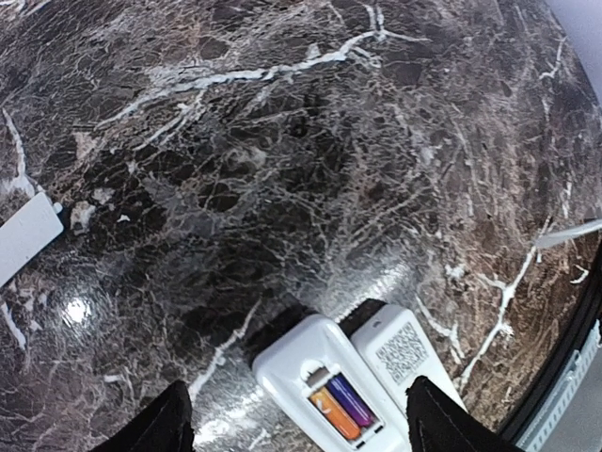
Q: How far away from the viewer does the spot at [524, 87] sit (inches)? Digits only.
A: 9
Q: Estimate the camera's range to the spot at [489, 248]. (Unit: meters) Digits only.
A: 0.21
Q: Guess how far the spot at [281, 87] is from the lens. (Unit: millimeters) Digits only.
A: 166
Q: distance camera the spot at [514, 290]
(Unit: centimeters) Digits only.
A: 22
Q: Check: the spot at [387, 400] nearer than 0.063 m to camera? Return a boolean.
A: False
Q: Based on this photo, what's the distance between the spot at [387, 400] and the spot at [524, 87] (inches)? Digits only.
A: 12
